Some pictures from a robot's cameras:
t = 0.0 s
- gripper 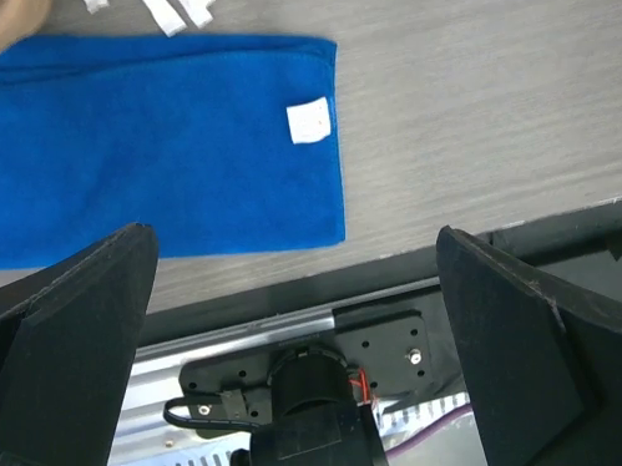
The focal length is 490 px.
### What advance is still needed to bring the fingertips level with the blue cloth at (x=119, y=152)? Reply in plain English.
About 5.4 in, forward only.

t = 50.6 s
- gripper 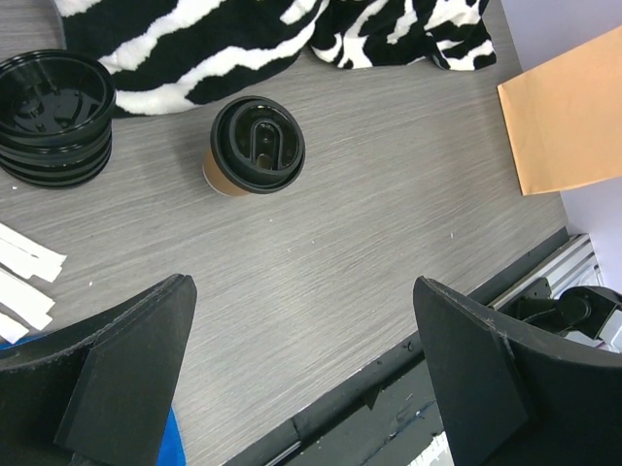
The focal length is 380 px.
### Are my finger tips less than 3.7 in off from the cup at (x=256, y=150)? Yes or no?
no

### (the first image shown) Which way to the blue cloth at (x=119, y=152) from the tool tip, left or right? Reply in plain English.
I'd say left.

